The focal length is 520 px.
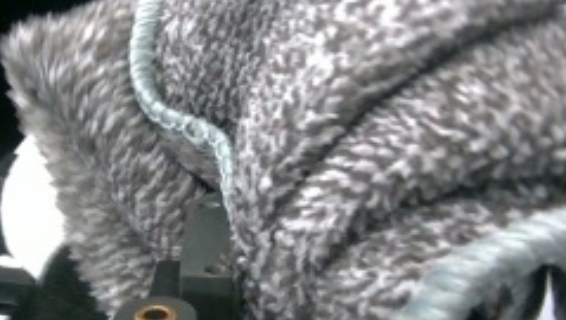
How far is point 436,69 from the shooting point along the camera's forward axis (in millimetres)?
69

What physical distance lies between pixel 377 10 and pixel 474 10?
0.038ft

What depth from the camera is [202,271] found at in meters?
0.078

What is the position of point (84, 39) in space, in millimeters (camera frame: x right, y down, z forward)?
(-39, -23, 98)

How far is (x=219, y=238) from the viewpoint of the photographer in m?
0.085

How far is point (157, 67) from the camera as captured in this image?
0.092m

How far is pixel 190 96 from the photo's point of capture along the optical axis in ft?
0.291

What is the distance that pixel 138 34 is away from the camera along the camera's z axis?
0.305 ft

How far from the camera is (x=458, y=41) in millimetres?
68

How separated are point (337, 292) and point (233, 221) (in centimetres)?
2.0

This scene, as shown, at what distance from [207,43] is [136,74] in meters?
0.016

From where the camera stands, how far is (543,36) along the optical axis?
0.070m

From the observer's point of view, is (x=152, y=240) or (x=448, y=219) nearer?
(x=448, y=219)

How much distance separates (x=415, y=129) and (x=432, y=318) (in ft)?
0.076

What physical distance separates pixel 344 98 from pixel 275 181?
14 millimetres

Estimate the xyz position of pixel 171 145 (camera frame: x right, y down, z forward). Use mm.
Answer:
(-21, -3, 95)

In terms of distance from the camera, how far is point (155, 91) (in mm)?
93

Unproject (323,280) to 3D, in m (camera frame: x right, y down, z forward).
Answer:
(0.005, 0.016, 0.068)

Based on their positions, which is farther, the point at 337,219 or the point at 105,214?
the point at 105,214

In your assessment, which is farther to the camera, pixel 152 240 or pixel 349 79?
pixel 152 240
